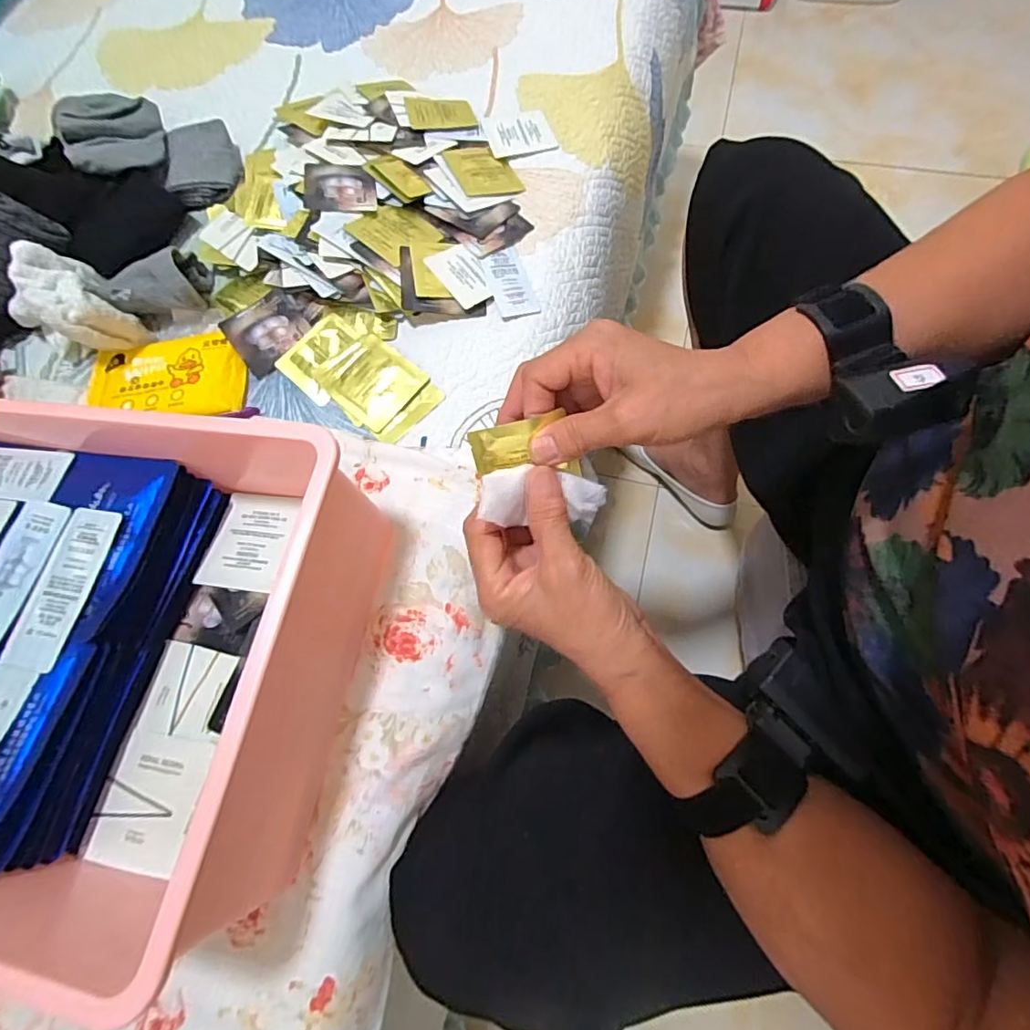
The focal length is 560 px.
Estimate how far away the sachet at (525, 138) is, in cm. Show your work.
Endpoints: (487, 144), (553, 131)
True size ≈ 6.5 cm
Size in the image = √((553 - 487)² + (144 - 131)²) = 67 px
Depth = focal length · true size / size in the image = 560 · 6.5 / 67 = 54.3 cm
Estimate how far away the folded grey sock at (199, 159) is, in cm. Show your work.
Endpoints: (203, 121), (203, 209)
True size ≈ 8.5 cm
Size in the image = 209 - 121 = 88 px
Depth = focal length · true size / size in the image = 560 · 8.5 / 88 = 54.1 cm
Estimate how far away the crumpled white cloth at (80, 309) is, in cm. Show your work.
Endpoints: (12, 285), (152, 331)
True size ≈ 11.7 cm
Size in the image = √((152 - 12)² + (331 - 285)²) = 147 px
Depth = focal length · true size / size in the image = 560 · 11.7 / 147 = 44.6 cm
